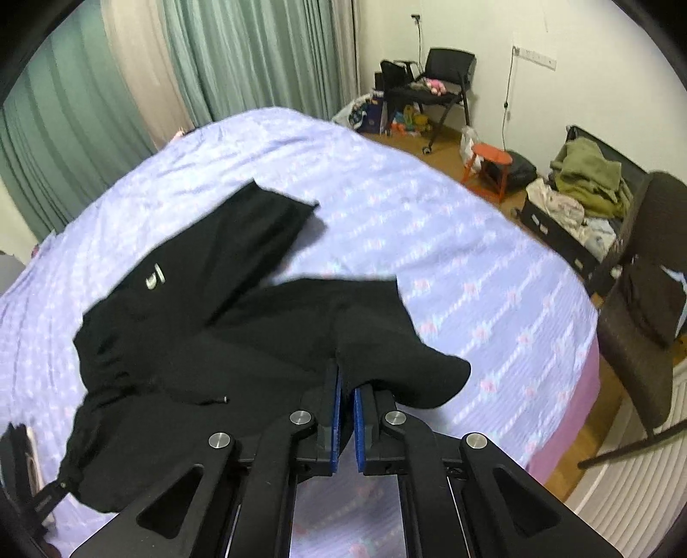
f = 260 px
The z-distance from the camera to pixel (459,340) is 29.5cm.
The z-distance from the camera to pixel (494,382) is 26.0cm.
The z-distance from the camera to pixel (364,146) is 63.4cm.
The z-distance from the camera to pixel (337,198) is 47.6cm.
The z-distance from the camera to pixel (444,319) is 31.5cm.
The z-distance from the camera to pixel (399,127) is 195.5cm.
